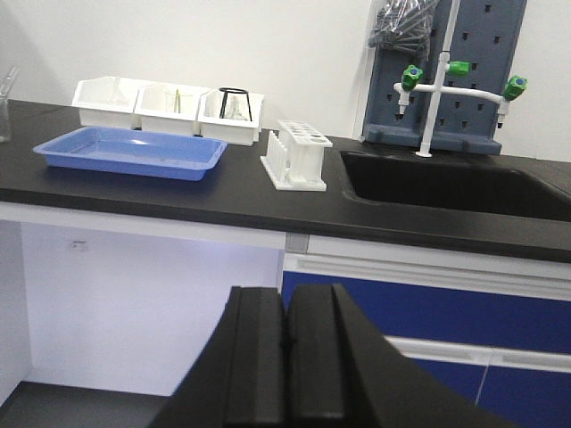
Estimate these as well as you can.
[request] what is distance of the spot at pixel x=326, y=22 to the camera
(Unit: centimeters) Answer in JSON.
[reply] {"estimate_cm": 131.4}
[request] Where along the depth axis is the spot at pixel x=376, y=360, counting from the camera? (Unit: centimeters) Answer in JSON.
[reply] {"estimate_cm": 8.5}
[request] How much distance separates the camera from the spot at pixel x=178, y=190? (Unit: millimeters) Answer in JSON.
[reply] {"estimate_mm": 790}
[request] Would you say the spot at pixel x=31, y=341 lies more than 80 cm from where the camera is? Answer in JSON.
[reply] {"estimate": true}
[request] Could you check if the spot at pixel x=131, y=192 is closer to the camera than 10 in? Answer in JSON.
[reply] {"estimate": false}
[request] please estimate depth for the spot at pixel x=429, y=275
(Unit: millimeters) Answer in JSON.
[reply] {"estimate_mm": 764}
